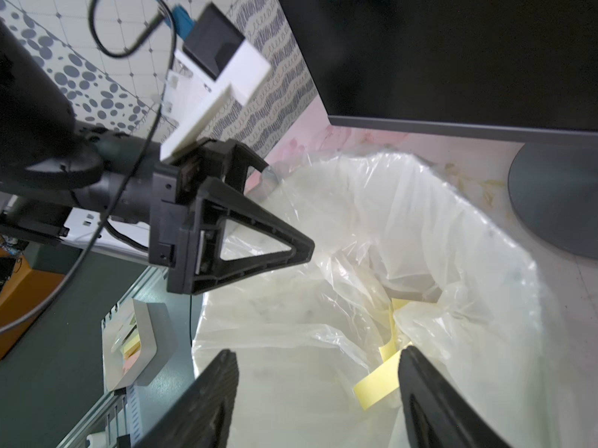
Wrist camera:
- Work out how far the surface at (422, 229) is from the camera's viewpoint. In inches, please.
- 7.2 in
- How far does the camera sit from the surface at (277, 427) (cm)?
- 19.9 cm
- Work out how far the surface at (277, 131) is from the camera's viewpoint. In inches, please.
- 30.4 in
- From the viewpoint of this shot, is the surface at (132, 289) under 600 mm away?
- No
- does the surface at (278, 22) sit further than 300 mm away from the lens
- Yes
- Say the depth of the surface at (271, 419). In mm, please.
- 200 mm
